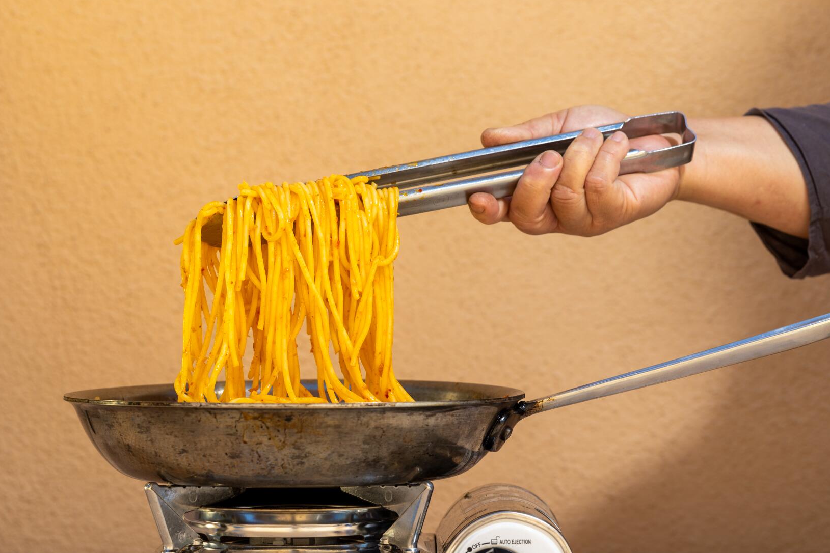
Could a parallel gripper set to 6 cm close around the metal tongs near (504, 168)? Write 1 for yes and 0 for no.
1
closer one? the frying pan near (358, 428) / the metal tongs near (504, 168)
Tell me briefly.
The frying pan is nearer the lens.
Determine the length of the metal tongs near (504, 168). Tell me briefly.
Around 33.0 cm long.
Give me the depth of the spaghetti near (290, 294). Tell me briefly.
Depth: 84.1 cm.
